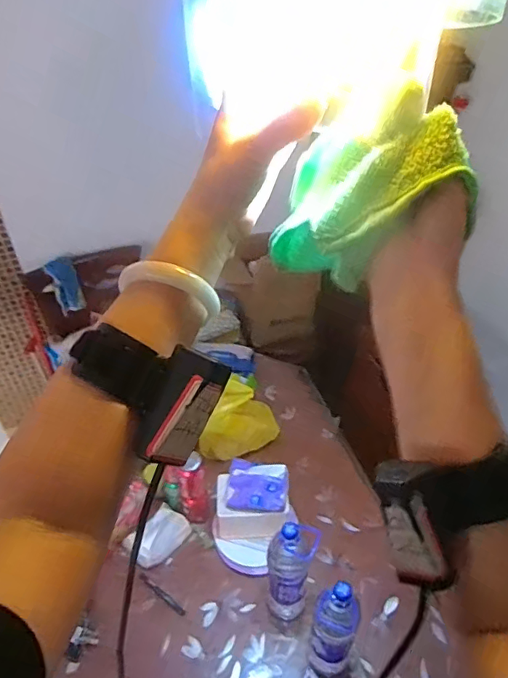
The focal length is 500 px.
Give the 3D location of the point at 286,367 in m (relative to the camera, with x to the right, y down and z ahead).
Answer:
(0.112, 0.096, 1.679)

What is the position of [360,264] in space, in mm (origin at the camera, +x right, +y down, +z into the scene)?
(69, -48, 314)

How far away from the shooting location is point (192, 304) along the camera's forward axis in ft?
1.096

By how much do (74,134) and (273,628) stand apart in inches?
59.37

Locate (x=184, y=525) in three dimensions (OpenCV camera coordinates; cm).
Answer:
(-17.1, 46.0, 123.5)

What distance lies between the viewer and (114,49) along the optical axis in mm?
1495

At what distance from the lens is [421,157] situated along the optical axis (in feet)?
0.960

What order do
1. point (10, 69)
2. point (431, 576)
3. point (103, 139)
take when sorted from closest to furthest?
point (431, 576)
point (10, 69)
point (103, 139)

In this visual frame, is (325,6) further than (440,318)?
Yes

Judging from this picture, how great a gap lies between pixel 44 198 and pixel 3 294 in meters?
0.388

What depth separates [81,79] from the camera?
1515mm

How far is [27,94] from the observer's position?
148.6cm

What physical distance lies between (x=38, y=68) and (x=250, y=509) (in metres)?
1.361

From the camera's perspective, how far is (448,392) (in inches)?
11.35

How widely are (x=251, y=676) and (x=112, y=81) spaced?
5.317 ft

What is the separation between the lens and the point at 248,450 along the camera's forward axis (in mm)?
1388

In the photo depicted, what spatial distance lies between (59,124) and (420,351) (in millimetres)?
1600

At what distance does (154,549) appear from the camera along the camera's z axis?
113.3 centimetres

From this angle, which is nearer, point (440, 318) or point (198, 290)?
point (440, 318)

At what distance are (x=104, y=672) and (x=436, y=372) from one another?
3.592ft

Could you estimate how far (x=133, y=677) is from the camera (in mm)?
987

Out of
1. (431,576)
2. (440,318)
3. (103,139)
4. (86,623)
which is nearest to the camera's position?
(431,576)

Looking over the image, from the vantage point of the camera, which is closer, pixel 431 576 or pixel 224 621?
pixel 431 576
